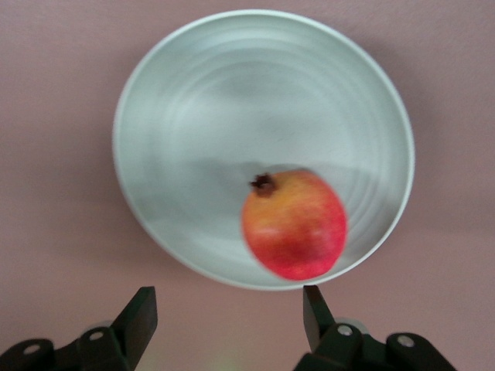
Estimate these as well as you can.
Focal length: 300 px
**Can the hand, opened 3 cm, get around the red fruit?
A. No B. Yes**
A.

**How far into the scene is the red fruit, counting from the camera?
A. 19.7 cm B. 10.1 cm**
A.

